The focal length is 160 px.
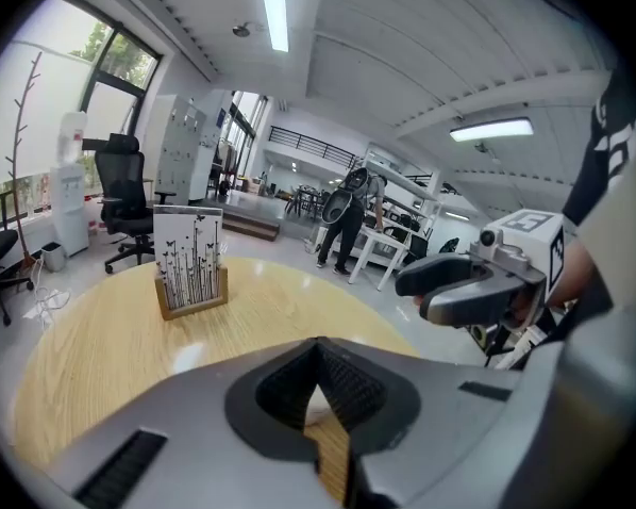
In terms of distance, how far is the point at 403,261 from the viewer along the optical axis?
3.42 metres

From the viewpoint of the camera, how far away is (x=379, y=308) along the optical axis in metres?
1.88

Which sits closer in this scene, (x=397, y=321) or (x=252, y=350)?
(x=252, y=350)

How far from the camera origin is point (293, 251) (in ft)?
8.57

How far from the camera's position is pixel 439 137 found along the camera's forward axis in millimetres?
2249

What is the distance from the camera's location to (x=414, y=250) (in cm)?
297.1

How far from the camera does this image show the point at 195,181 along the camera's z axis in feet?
7.90

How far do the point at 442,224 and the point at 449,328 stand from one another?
4.73 m

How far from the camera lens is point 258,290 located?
0.29 m

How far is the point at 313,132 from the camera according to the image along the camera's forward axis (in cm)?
435.7

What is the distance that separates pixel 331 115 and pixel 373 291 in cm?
336.2

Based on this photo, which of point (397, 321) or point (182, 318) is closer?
point (182, 318)

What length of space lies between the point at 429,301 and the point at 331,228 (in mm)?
2135

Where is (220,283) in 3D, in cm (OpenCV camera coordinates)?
(-14.7, 4.4, 21.7)

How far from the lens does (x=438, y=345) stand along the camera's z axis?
1.50 meters

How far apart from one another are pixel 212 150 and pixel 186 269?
3697 mm

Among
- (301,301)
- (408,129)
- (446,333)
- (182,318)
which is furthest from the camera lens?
(408,129)

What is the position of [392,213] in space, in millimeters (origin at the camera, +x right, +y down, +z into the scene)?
(1491, -821, 3012)

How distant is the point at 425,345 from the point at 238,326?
6.635 ft

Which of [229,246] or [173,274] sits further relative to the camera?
[229,246]

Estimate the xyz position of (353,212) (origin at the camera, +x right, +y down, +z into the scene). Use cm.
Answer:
(45.6, -53.9, 200.6)

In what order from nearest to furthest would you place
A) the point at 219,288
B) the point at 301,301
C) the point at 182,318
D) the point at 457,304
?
1. the point at 457,304
2. the point at 182,318
3. the point at 219,288
4. the point at 301,301
